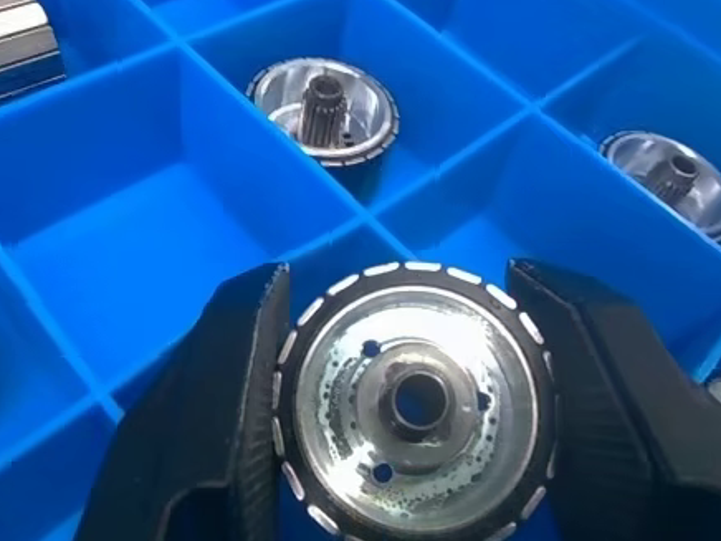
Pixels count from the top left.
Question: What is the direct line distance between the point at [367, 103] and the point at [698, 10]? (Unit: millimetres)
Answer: Somewhere around 83 mm.

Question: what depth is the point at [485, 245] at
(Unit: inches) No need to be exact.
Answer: I'd say 6 in.

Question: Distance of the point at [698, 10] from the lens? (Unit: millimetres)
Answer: Roughly 154 mm.

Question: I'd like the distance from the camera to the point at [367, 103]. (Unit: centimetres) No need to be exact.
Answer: 15 cm from the camera.

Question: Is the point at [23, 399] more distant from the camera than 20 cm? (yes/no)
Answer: no

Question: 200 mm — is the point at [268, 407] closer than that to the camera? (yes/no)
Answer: yes

